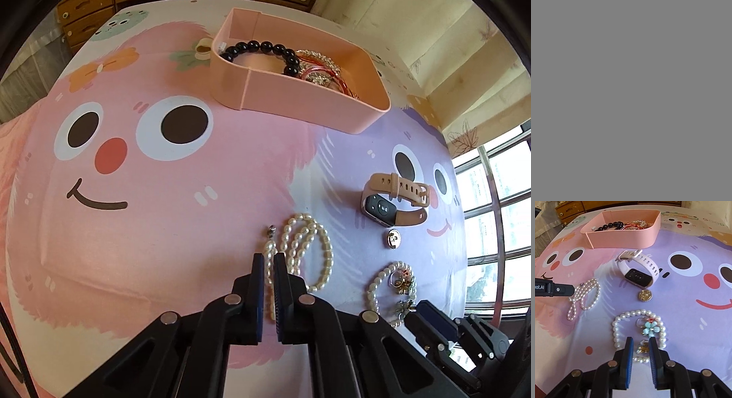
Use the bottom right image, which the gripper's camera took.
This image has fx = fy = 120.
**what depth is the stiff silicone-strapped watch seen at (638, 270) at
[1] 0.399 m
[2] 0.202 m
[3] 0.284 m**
[2]

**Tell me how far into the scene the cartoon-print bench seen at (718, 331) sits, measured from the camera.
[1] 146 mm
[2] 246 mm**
[1]

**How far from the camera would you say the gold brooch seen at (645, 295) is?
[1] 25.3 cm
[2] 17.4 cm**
[2]

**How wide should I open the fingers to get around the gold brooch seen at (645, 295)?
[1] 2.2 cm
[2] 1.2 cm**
[1]

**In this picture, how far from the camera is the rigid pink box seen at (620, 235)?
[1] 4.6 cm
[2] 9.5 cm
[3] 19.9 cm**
[3]

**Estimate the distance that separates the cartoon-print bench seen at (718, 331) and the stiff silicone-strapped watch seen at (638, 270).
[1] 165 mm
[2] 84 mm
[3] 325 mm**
[1]

